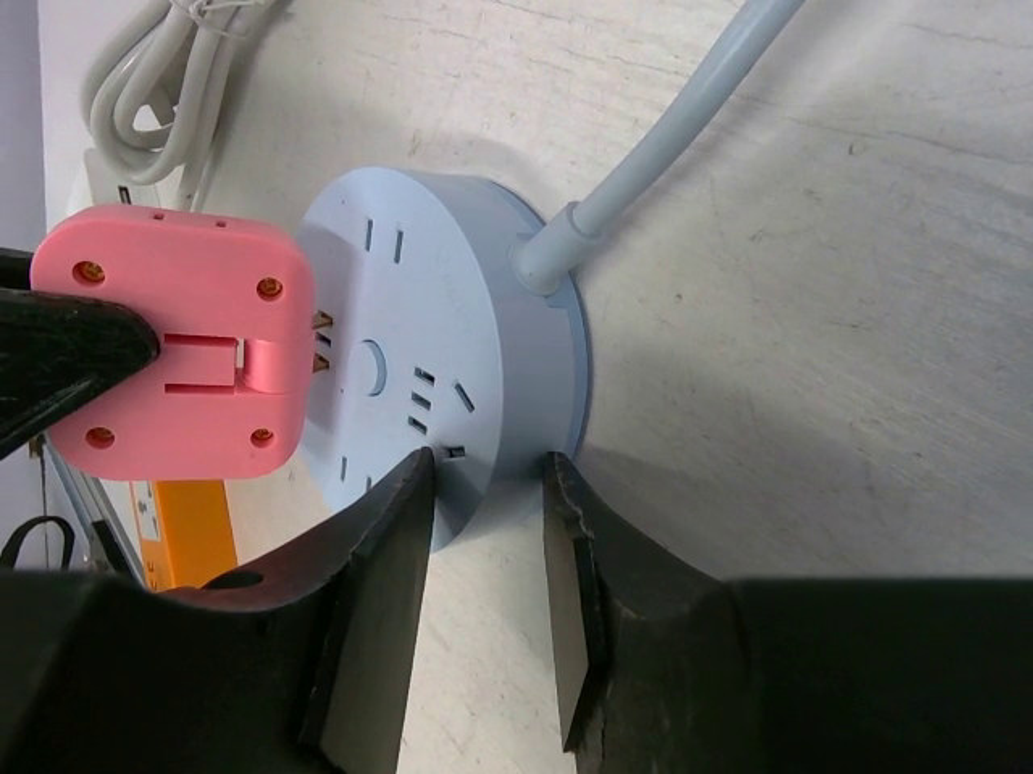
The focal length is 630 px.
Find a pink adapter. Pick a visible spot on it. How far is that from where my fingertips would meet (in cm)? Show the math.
Where the fingertips would meet: at (490, 466), depth ≈ 14.9 cm
Pink adapter: at (217, 282), depth ≈ 14.2 cm
Forward = object depth - fingertip depth = 14.2 - 14.9 = -0.7 cm
Right of the fingertips ≈ -6.2 cm
Down from the fingertips ≈ -4.2 cm
Distance = sqrt(forward^2 + right^2 + down^2) = sqrt((-0.7)^2 + (-6.2)^2 + (-4.2)^2) = 7.5 cm
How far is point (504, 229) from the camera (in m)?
0.142
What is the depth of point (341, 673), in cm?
6.9
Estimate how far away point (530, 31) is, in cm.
15.1
